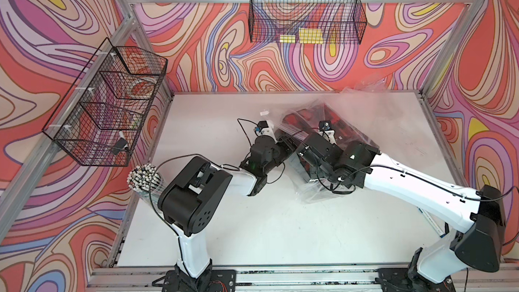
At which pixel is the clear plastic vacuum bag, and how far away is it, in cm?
(327, 146), 57.8 cm
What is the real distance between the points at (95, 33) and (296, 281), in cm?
93.3
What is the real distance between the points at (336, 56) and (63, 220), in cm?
104.8
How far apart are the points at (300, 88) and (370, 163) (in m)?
0.790
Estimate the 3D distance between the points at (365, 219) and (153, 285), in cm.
64.9
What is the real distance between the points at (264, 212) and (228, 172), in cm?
35.9
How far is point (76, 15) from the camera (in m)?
0.727
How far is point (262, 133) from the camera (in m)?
0.866
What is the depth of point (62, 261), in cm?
66.8
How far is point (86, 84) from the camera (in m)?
0.725
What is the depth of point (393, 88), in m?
1.272
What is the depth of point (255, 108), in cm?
111.5
